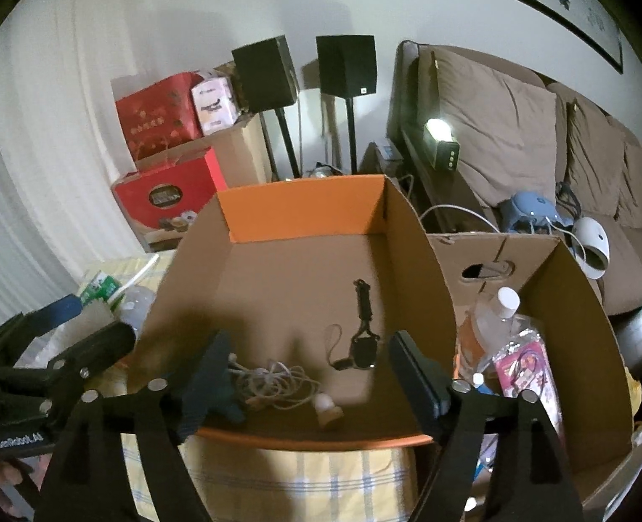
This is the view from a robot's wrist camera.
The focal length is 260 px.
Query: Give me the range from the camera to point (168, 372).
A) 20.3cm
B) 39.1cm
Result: A) 20.3cm
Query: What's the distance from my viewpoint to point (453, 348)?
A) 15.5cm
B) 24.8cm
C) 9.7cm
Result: A) 15.5cm
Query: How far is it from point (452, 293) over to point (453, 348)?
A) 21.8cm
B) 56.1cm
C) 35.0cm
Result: A) 21.8cm
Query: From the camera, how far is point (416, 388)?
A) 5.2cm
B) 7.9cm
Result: B) 7.9cm
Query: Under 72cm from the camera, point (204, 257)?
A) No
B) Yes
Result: B) Yes
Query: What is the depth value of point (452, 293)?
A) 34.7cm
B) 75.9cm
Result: A) 34.7cm
